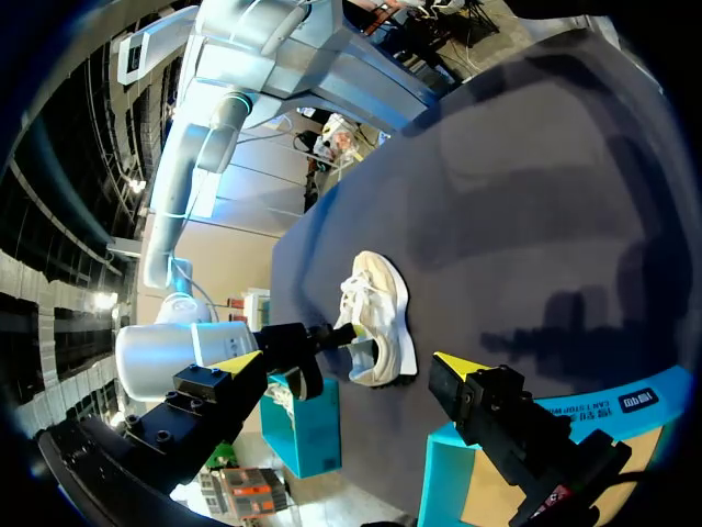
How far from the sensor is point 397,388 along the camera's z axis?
429mm

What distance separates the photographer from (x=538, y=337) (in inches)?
9.23

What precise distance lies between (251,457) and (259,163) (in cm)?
375.3

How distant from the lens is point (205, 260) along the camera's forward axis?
197.1cm

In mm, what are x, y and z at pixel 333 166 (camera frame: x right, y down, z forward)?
(-168, -1161, 2443)

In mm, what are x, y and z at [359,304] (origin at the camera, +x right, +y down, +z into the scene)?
(18, 63, 406)

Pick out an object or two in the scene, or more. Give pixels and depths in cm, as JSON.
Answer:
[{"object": "shoe", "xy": [377, 313], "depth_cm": 40.9}]

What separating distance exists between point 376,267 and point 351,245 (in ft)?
0.673

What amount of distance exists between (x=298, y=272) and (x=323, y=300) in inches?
9.49

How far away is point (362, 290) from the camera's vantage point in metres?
0.426

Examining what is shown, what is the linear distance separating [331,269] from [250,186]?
2163 millimetres

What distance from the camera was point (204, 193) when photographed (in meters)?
1.709

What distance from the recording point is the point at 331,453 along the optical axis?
0.512 metres

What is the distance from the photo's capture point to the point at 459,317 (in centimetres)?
35.3

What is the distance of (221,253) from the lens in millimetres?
2068

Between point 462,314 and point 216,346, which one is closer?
point 216,346

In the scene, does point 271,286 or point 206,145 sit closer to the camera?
point 206,145

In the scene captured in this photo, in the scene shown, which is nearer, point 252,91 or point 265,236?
point 252,91
